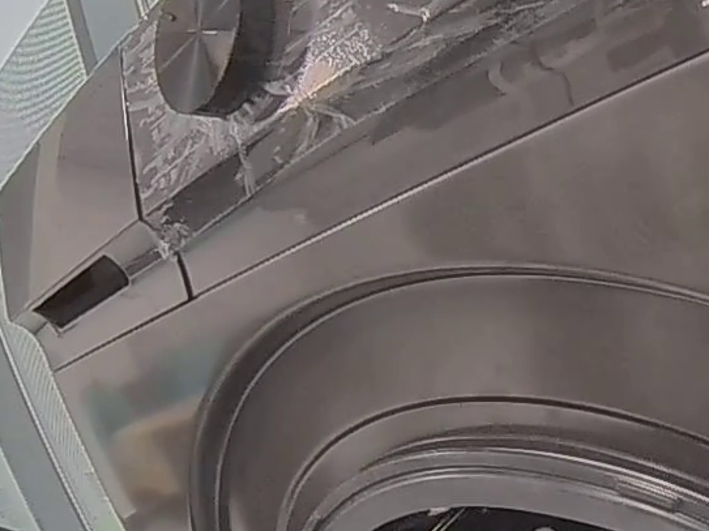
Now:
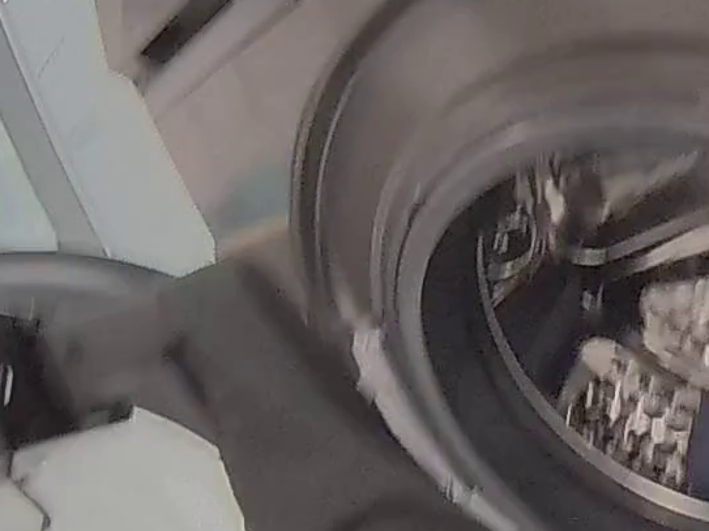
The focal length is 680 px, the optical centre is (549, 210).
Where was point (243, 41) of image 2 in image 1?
[137, 324]
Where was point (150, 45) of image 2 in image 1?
[48, 301]
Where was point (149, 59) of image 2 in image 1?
[47, 315]
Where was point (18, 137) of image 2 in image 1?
out of view
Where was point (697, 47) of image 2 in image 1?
[608, 415]
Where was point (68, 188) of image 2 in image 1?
out of view
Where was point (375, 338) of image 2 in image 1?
out of view
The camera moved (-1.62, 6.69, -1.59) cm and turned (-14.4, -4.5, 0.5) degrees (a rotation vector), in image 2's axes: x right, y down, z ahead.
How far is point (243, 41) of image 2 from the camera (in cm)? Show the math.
Same point in image 1: (137, 324)
Lens distortion: too large to triangulate
Depth by eye ≈ 33.1 cm
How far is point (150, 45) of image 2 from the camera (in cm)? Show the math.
Same point in image 1: (48, 301)
Lens distortion: too large to triangulate
Depth by eye ≈ 37.3 cm
